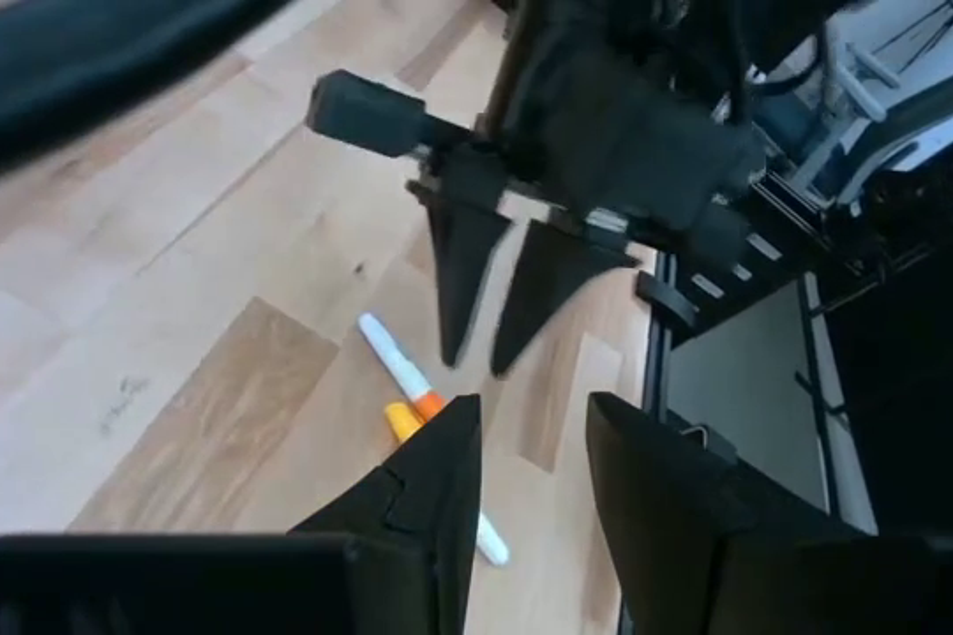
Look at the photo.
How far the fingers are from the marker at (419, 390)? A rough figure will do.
That's about 17cm.

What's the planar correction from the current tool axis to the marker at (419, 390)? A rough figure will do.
The gripper should go 4cm left and 7cm down.

